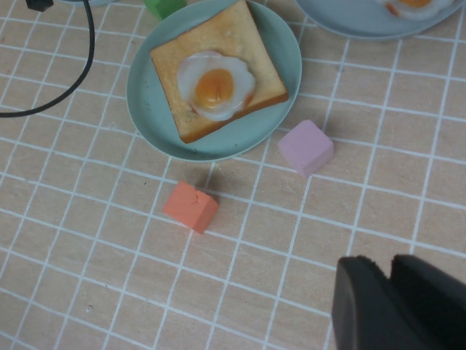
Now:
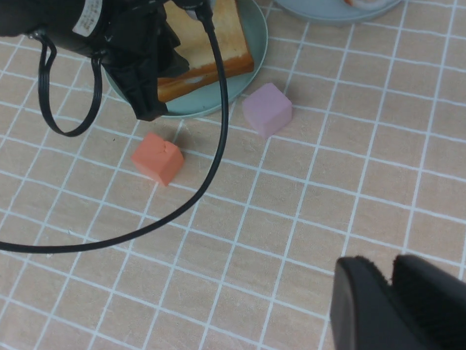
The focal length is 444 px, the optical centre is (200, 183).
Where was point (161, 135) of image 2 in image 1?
[193, 178]
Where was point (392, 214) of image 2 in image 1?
[453, 266]
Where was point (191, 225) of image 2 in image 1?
[230, 277]
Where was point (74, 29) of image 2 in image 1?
moved
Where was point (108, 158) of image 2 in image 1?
[141, 204]
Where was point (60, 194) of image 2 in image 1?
[95, 245]
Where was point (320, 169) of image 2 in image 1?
[369, 213]
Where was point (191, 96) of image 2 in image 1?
[222, 132]
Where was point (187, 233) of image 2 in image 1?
[226, 286]
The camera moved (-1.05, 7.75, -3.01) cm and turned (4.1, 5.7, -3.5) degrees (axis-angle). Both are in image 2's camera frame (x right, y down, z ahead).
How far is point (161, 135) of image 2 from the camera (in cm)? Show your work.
Match in image 1: (193, 178)
Lens distortion: small
Corrected for the turn = (193, 178) rotated by (-4.1, -5.7, 3.5) degrees = (148, 208)
Disparity in y = 208 - 135 = 73 px
Pixels from centre = 208 - 183 = 25 px
Depth = (focal length * move down - pixels from centre * move ahead) / disparity = (444 * 7.75 - 25 * (-3.01)) / 73 = (3441 - (-75.25)) / 73 = 3516.25 / 73 = 48.2 cm
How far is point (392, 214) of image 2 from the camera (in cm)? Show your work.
Match in image 1: (453, 266)
Lens distortion: small
Corrected for the turn = (453, 266) rotated by (-4.1, -5.7, 3.5) degrees = (395, 308)
Disparity in y = 308 - 214 = 94 px
Pixels from centre = 308 - 183 = 125 px
Depth = (focal length * move down - pixels from centre * move ahead) / disparity = (444 * 7.75 - 125 * (-3.01)) / 94 = (3441 - (-376.25)) / 94 = 3817.25 / 94 = 40.6 cm
